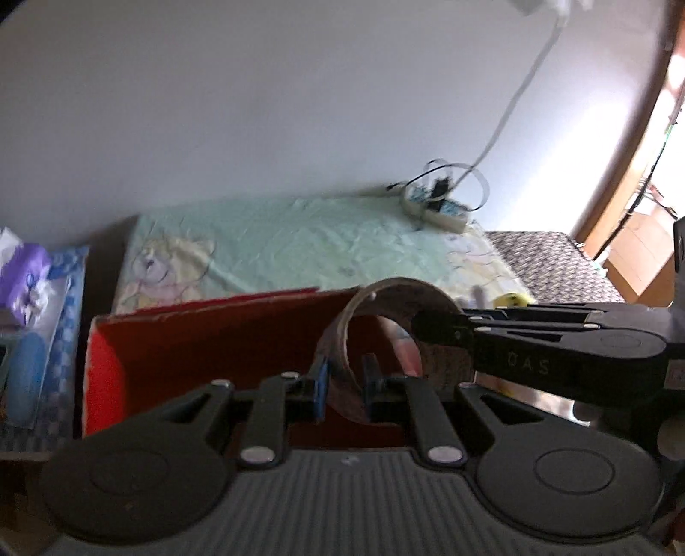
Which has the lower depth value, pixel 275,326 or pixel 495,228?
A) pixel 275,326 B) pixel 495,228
A) pixel 275,326
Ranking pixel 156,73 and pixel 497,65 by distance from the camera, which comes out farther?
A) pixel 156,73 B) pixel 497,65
B) pixel 497,65
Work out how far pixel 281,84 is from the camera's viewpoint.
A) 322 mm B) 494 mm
B) 494 mm
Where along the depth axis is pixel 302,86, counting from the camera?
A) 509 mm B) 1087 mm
A) 509 mm
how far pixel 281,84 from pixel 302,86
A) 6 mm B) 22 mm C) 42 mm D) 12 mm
C) 42 mm
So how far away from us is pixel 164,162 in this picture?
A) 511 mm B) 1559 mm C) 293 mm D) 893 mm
A) 511 mm
